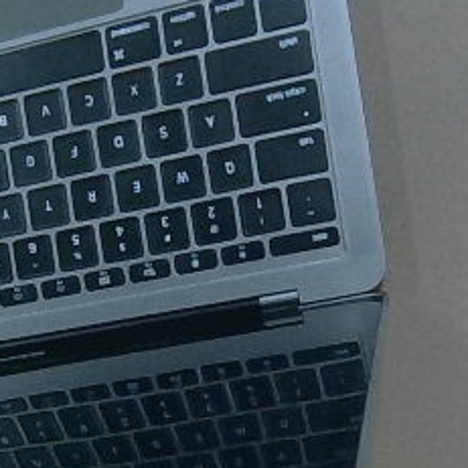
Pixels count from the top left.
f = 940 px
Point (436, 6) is 0.0 inches above the table.
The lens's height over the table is 14.1 inches.
